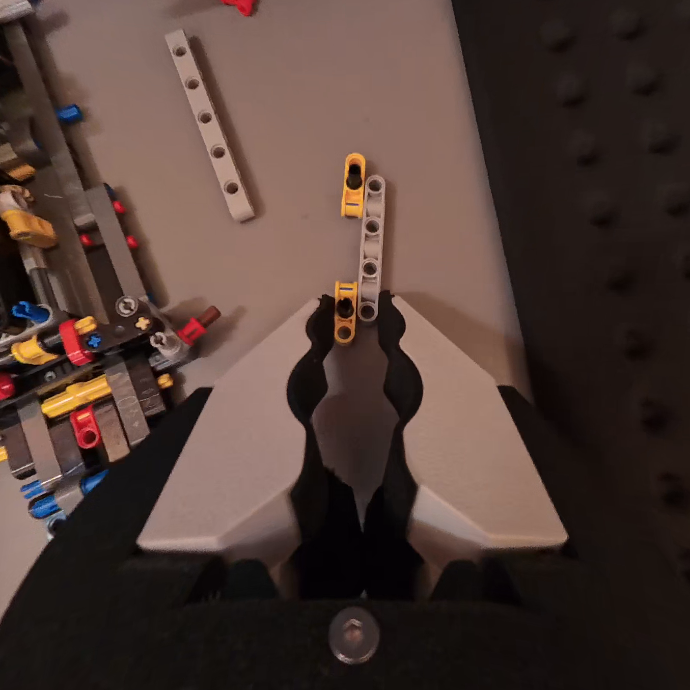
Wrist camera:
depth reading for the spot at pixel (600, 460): 120 millimetres
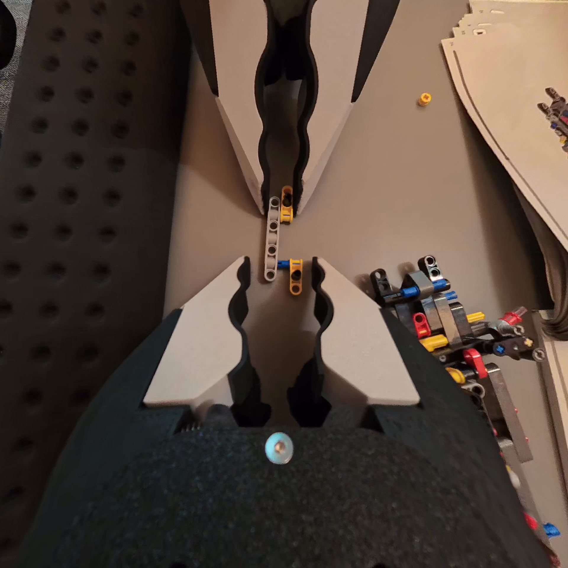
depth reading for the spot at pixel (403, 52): 185 millimetres
